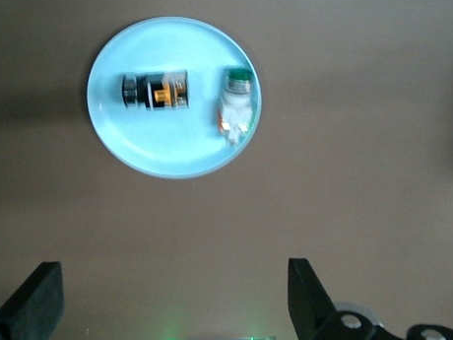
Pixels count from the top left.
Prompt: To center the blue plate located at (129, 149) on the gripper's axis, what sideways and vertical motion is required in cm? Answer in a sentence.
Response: Move 7.5 centimetres to the left and 0.7 centimetres up.

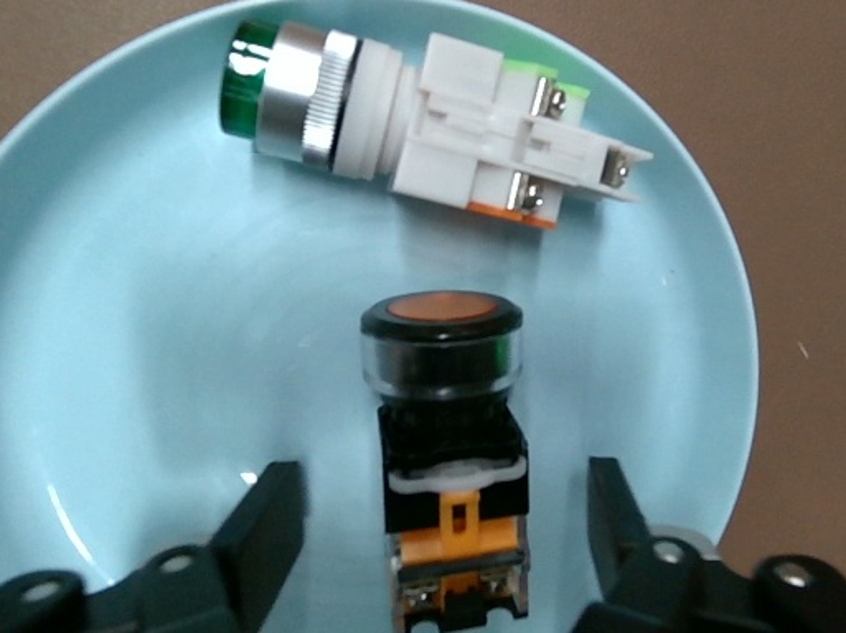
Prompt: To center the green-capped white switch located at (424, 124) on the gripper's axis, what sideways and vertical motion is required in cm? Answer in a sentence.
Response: Move 0.1 centimetres to the left and 8.8 centimetres up.

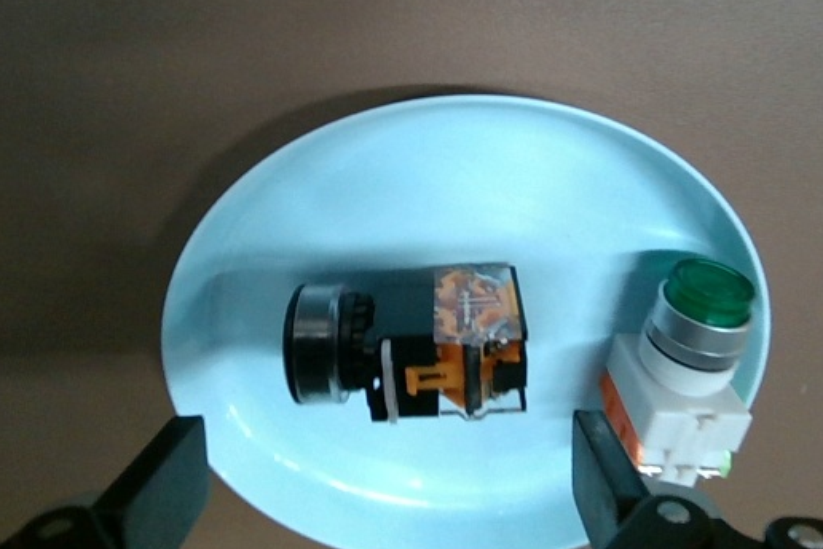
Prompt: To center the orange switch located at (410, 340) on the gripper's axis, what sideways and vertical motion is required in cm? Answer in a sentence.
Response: Move 0.4 centimetres to the right and 2.3 centimetres up.

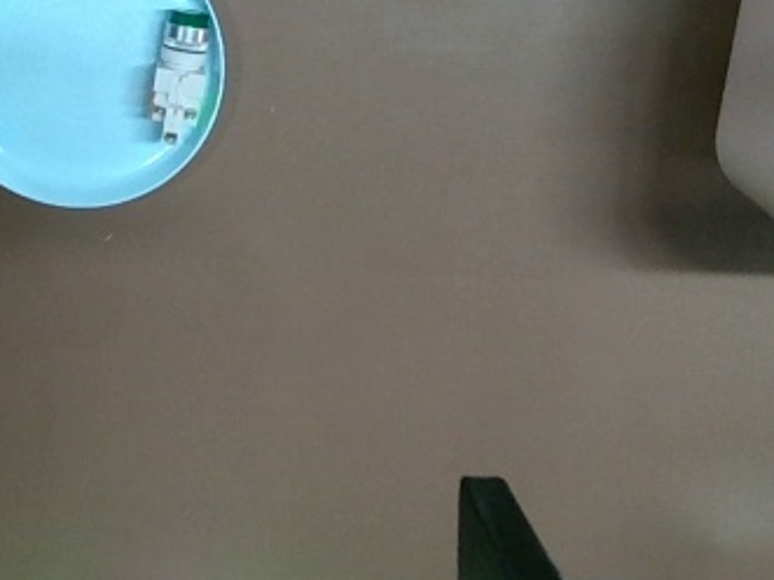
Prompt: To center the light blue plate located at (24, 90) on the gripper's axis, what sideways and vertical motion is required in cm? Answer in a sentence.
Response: Move 13.6 centimetres to the left and 7.0 centimetres up.

